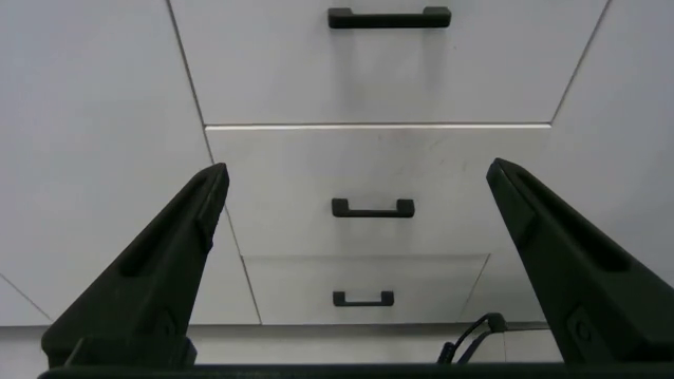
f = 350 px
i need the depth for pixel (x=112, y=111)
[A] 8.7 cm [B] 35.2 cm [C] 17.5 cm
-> [B] 35.2 cm
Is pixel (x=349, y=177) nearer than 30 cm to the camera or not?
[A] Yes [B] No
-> [B] No
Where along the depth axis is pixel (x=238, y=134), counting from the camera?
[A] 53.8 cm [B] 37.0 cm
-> [B] 37.0 cm
